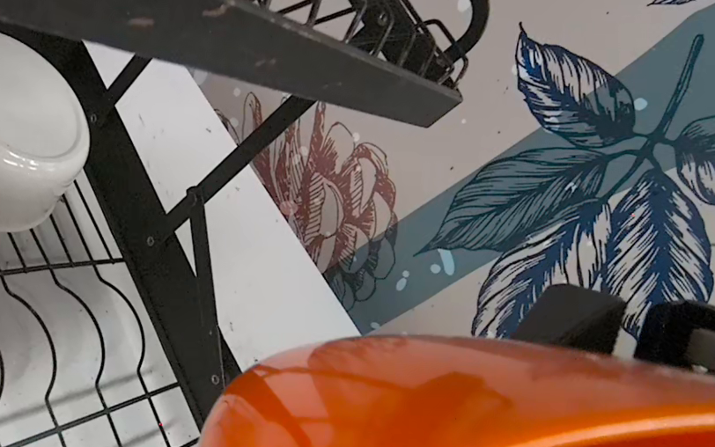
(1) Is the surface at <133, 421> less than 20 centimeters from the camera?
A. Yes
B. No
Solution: B
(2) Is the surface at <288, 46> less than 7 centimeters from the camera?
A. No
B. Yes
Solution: A
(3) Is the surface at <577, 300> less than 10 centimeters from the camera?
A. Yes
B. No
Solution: B
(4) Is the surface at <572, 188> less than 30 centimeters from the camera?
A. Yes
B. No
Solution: B
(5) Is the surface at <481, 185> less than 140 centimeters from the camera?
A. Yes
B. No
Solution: A
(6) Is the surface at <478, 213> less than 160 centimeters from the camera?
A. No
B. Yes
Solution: B
